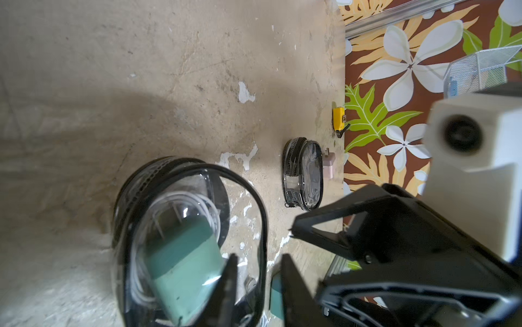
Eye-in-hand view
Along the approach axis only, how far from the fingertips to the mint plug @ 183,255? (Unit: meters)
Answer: Roughly 0.011 meters.
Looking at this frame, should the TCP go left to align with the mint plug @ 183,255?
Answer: Yes.
